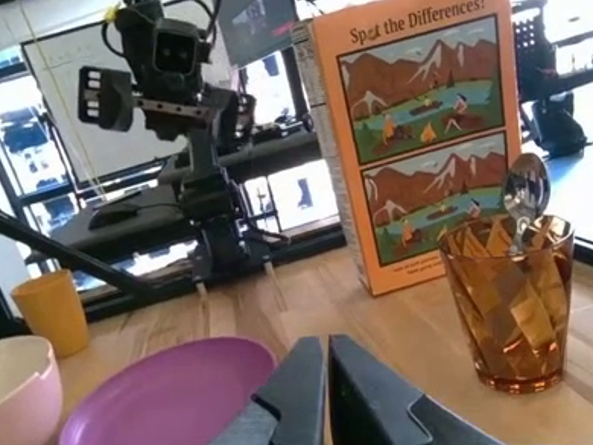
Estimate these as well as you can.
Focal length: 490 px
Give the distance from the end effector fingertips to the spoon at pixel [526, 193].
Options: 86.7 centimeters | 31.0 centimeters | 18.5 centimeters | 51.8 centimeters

31.0 centimeters

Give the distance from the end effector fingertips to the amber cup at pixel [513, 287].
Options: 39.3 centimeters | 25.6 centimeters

25.6 centimeters

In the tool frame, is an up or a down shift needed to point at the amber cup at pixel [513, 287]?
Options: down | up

down

